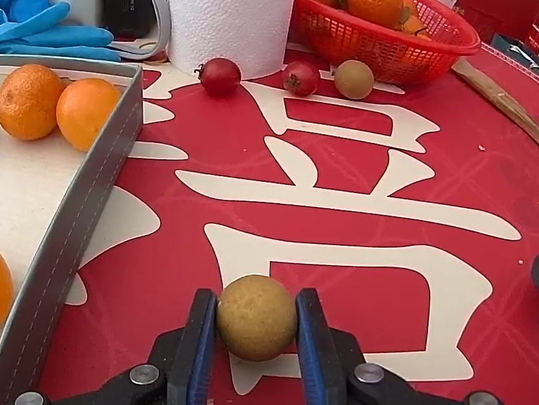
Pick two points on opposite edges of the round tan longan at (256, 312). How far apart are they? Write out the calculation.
Real span ≈ 2.7 cm
Edge pixels: (256, 275), (256, 362)
Apparent span = 362 - 275 = 87 px
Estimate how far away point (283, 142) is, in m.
0.198
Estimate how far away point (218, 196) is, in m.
0.167
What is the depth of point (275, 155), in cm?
18.9
